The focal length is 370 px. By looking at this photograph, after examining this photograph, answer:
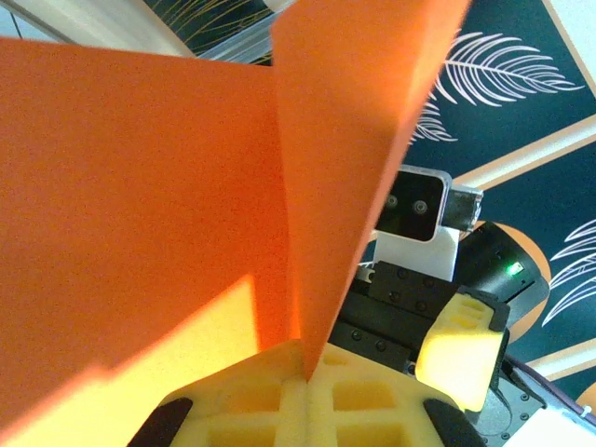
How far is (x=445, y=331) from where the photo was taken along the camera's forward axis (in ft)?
0.48

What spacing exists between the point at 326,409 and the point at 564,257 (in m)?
0.73

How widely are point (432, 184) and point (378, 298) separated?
0.247 ft

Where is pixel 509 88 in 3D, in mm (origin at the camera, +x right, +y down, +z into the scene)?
(371, -238, 634)

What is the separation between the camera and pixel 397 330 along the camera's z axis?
8.55 inches

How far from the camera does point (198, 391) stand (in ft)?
0.22

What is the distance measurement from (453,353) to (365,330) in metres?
0.09

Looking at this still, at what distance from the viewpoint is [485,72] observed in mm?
641

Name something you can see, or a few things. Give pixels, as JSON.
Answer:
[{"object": "paper", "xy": [140, 186]}]

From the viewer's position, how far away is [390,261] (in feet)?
0.77

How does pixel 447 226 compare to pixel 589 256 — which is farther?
pixel 589 256

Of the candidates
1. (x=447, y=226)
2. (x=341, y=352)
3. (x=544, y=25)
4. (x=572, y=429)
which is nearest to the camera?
(x=341, y=352)

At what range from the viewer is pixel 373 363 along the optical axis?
3.05 inches

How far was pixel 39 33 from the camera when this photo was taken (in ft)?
1.50

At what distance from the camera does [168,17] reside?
59.9 cm

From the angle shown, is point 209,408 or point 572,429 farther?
point 572,429

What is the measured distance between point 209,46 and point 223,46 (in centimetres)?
2.9

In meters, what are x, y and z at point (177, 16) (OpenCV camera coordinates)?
(-0.197, -0.347, 0.605)
